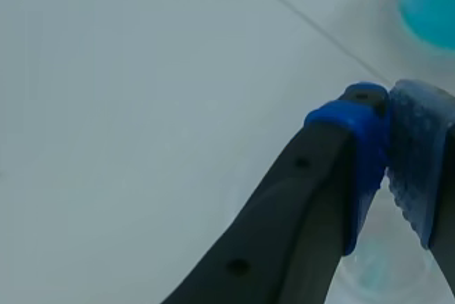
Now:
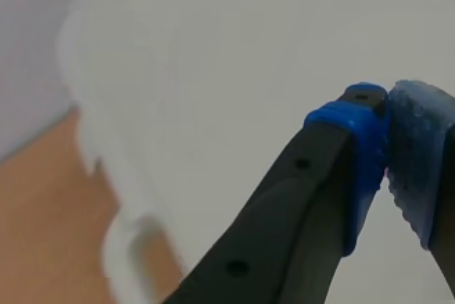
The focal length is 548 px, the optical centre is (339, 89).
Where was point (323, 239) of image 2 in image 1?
on the gripper
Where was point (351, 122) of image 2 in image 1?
on the gripper
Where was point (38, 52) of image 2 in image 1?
out of view
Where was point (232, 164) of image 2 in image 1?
[13, 206]
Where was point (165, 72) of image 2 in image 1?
out of view
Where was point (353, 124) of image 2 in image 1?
on the gripper
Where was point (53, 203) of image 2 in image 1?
out of view
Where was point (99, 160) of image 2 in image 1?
out of view
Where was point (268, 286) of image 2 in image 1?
on the gripper
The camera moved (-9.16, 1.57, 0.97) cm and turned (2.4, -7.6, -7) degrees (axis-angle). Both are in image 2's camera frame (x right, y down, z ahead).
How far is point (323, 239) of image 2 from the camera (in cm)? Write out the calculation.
Match in image 1: it moves with the camera, so can't triangulate
Depth ≈ 9.1 cm
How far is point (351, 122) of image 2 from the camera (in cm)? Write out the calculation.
Match in image 1: it moves with the camera, so can't triangulate
Depth ≈ 10.7 cm
